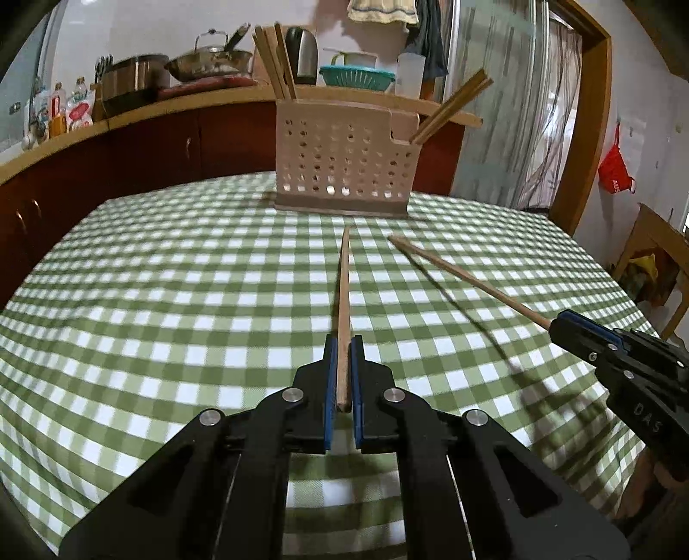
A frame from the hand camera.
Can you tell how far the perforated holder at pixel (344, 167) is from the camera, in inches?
12.1 inches or so.
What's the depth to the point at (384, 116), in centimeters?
Maybe 26.7 centimeters.
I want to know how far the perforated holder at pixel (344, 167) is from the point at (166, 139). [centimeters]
About 62.4 centimeters, straight-line.
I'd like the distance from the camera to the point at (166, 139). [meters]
I'd say 0.557 meters.
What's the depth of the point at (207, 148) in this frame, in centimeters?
Close to 59.9 centimeters.
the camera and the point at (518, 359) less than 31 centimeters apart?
yes
